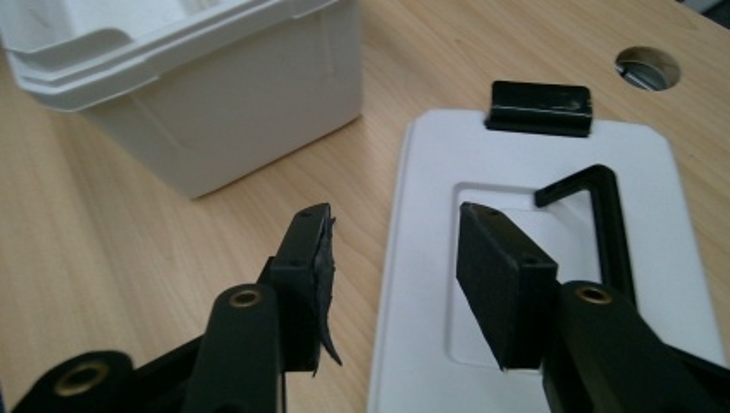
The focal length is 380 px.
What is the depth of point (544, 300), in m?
0.07
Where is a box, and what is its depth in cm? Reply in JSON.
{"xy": [214, 81], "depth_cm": 19.8}
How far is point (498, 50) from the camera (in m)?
0.33
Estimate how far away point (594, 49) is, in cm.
31.8
